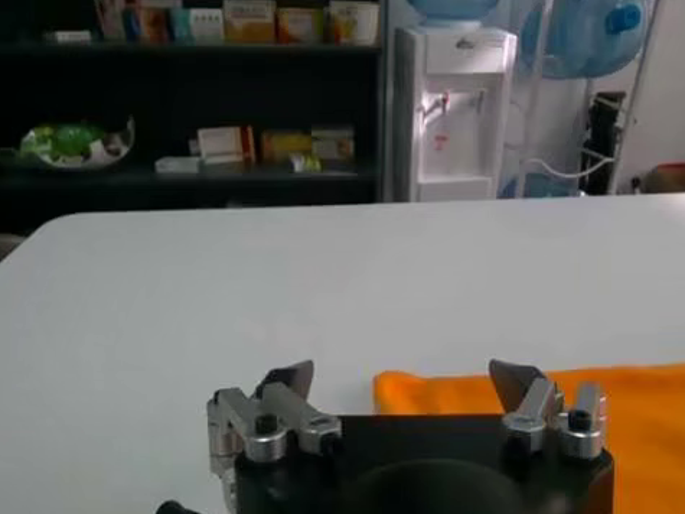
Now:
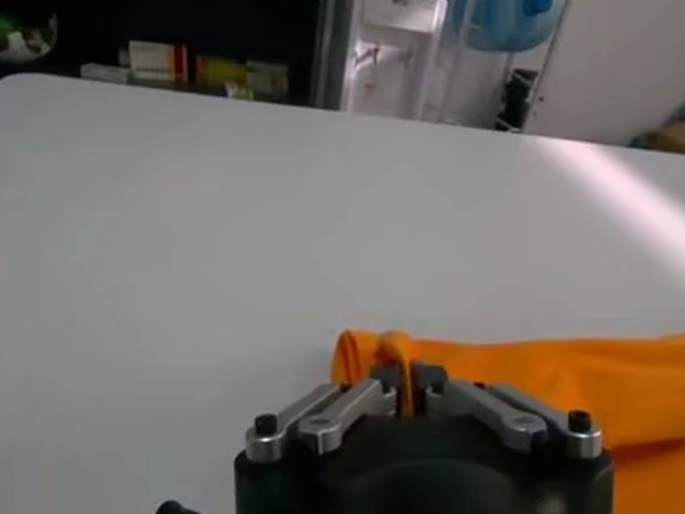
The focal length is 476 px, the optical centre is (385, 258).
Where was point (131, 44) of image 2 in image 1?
[200, 132]
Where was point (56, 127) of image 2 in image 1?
[79, 290]
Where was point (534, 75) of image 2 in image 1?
[621, 97]
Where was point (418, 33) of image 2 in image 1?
[488, 75]
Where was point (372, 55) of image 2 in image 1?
[441, 106]
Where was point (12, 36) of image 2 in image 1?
[93, 146]
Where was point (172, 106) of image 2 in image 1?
[220, 229]
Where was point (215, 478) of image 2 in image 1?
out of view
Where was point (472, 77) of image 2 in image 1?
[549, 109]
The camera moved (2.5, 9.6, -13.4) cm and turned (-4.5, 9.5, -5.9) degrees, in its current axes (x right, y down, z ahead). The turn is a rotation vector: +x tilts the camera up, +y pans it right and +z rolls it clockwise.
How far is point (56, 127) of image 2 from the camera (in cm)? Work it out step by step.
Same point in image 1: (79, 290)
Lens distortion: small
Without the rotation = (79, 290) rotated by (4.5, -9.5, 5.9) degrees = (-47, 214)
Disparity in x = -47 - 56 = -103 px
Pixels from centre = -47 - 385 = -432 px
Depth = (focal length · move right - pixels from centre · move ahead) / disparity = (476 · 2.5 - (-432) · (-13.4)) / (-103) = (1190 - 5788.8) / (-103) = -4598.8 / (-103) = 44.6 cm
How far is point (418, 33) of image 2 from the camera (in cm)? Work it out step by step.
Same point in image 1: (488, 75)
Lens distortion: small
Without the rotation = (488, 75) rotated by (4.5, -9.5, 5.9) degrees = (430, 44)
Disparity in x = 430 - 418 = 12 px
Pixels from centre = 430 - 385 = 45 px
Depth = (focal length · move right - pixels from centre · move ahead) / disparity = (476 · 2.5 - 45 · (-13.4)) / 12 = (1190 - (-603)) / 12 = 1793 / 12 = 149.4 cm
